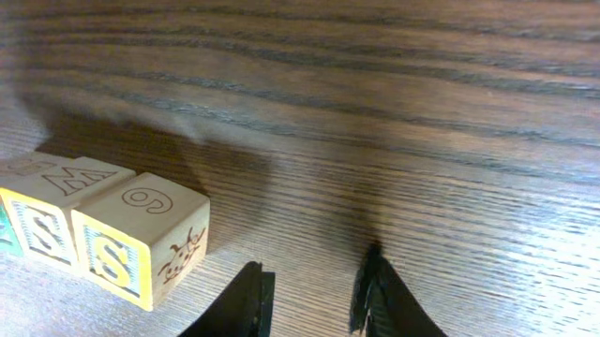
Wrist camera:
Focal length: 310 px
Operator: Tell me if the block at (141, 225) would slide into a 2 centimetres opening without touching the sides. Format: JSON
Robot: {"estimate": false}
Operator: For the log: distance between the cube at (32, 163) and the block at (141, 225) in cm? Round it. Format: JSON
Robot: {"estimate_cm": 6}
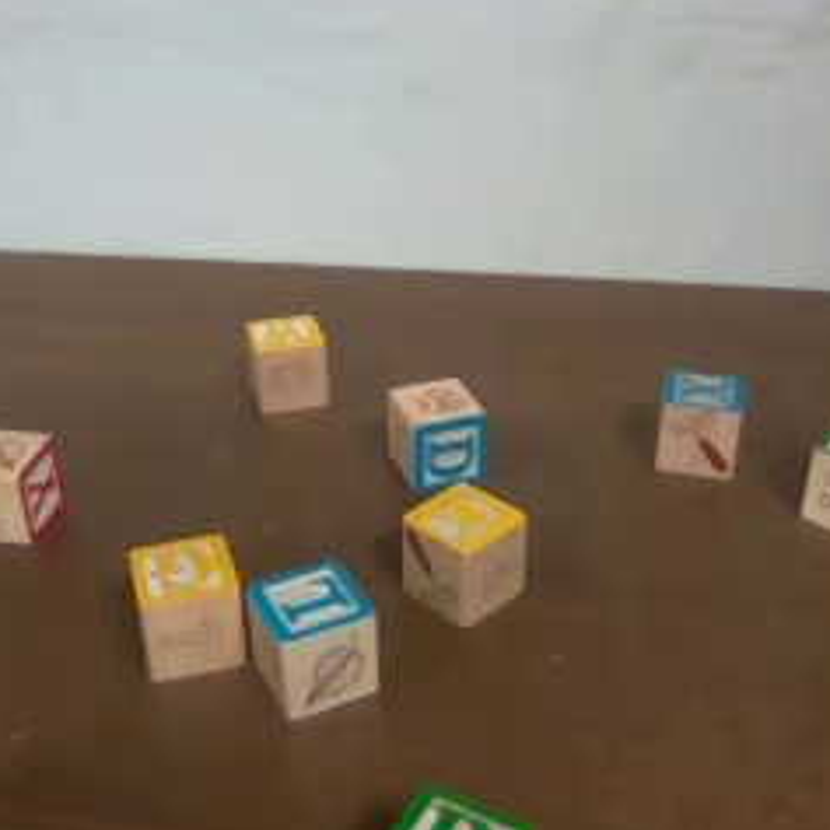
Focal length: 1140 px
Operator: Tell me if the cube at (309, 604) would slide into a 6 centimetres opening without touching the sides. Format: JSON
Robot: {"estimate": true}
